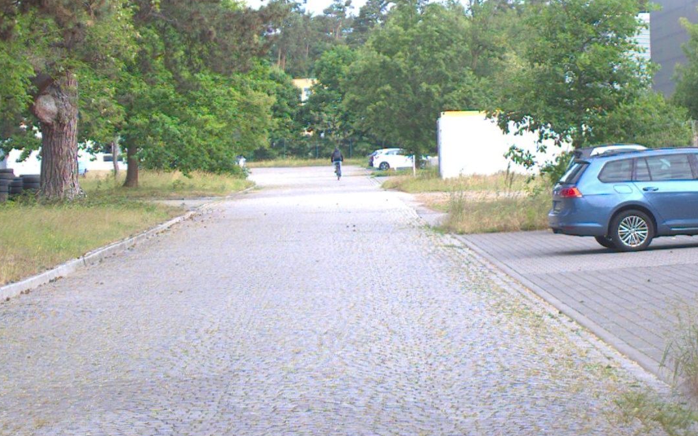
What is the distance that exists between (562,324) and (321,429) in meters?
8.50

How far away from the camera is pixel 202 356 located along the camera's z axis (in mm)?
17106

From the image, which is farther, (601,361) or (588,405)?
(601,361)

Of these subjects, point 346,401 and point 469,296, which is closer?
point 346,401

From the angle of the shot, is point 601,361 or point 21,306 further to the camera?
point 21,306

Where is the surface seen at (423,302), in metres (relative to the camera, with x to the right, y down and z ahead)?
(0.76, 0.86, 22.83)

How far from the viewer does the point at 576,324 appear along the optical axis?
67.1 ft

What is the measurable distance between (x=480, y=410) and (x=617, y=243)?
73.6ft

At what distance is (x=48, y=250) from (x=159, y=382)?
1714 cm

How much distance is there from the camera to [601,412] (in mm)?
13114

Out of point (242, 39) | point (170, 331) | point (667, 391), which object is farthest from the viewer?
point (242, 39)

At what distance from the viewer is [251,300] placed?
2339 cm

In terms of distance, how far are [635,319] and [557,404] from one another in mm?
7457

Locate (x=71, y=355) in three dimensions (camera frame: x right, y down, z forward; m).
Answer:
(-2.19, 1.08, 17.66)

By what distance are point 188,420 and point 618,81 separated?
3300 centimetres

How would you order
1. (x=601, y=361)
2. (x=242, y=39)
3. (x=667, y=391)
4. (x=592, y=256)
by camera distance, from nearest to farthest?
(x=667, y=391) → (x=601, y=361) → (x=592, y=256) → (x=242, y=39)

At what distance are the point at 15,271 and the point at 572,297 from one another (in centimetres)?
744

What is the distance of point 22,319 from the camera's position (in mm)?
22038

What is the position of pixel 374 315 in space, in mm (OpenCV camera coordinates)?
(244, 909, 21009)

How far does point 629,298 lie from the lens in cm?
2380

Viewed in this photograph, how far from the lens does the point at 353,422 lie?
12.5 meters

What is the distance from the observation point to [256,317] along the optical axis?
20854 millimetres

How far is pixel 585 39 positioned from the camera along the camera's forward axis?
43425 mm
